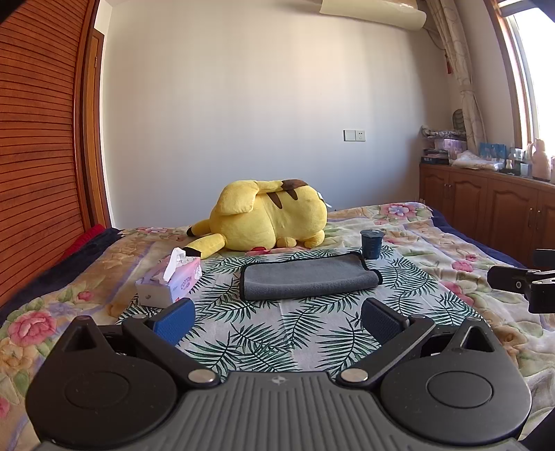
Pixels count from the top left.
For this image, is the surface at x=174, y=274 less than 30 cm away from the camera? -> No.
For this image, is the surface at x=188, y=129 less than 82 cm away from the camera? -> No.
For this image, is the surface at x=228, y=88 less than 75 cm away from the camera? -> No.
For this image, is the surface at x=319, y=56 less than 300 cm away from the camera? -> Yes.
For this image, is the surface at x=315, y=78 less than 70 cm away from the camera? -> No.
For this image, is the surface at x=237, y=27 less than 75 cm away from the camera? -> No.
